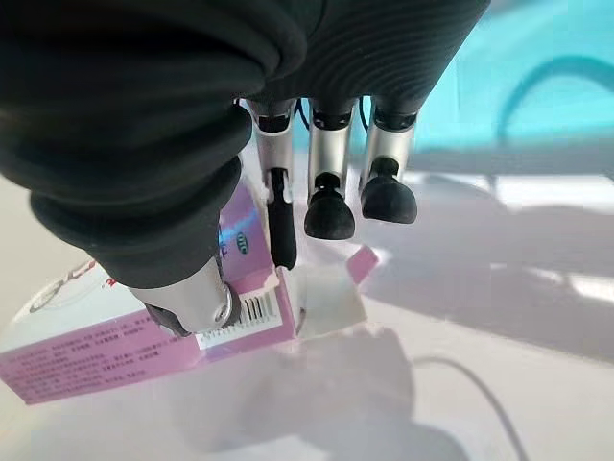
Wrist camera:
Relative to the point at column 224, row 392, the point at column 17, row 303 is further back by 11.1 cm.
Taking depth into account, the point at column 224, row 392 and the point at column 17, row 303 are 29.5 cm apart.
